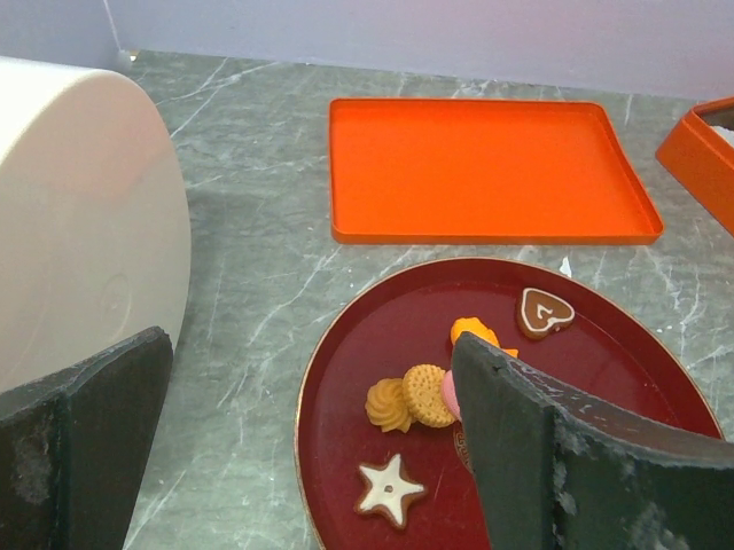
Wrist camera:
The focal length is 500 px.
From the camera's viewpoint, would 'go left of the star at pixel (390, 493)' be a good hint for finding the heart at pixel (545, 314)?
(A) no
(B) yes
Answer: A
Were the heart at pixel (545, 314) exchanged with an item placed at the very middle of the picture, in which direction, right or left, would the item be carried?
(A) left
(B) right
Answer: B
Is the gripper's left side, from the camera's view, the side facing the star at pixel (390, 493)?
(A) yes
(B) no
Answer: B
